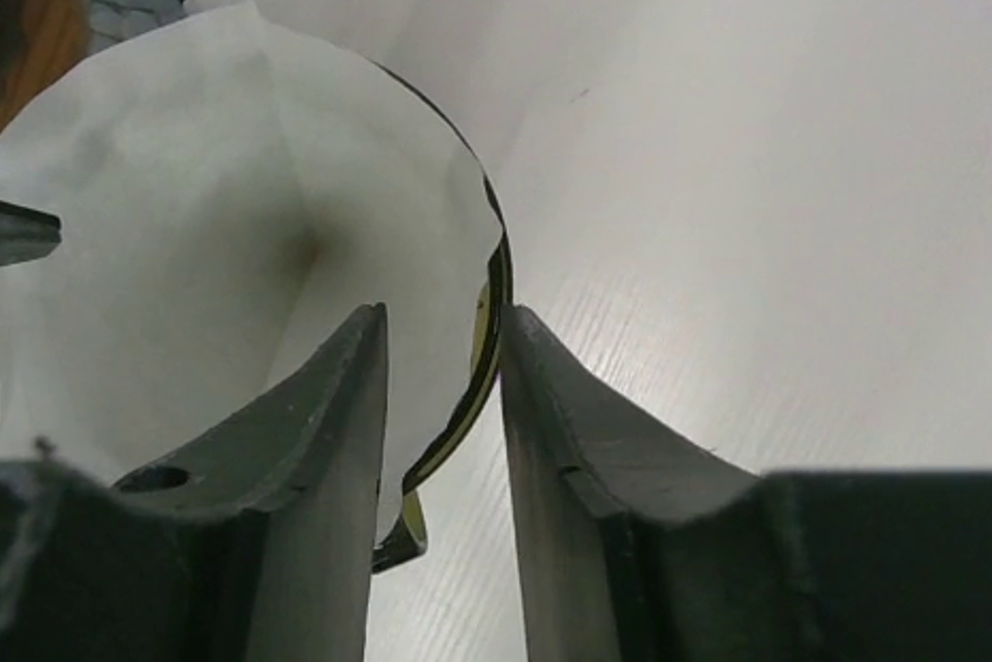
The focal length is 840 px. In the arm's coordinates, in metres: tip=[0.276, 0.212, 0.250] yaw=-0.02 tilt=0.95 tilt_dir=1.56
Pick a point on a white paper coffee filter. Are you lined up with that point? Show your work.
White paper coffee filter: at (248, 181)
Where the gripper would land, going straight down: (460, 295)
Error right in the image ≈ -0.050 m
Error up in the image ≈ 0.032 m
Image right, in the arm's axes = (cos(yaw), sin(yaw)) = (cos(-0.02), sin(-0.02)) = (1.000, -0.020)
Image up, in the arm's axes = (-sin(yaw), cos(yaw)) = (0.020, 1.000)
Move = error right × image right + error up × image up = -0.050 × (1.000, -0.020) + 0.032 × (0.020, 1.000) = (-0.049, 0.033) m
New position = tip + move = (0.276, 0.212) + (-0.049, 0.033) = (0.227, 0.245) m
Distance to move = √((-0.049)² + 0.033²) = 0.059 m
Lined up (within 0.02 m)? 0.059 ≥ 0.02, so no
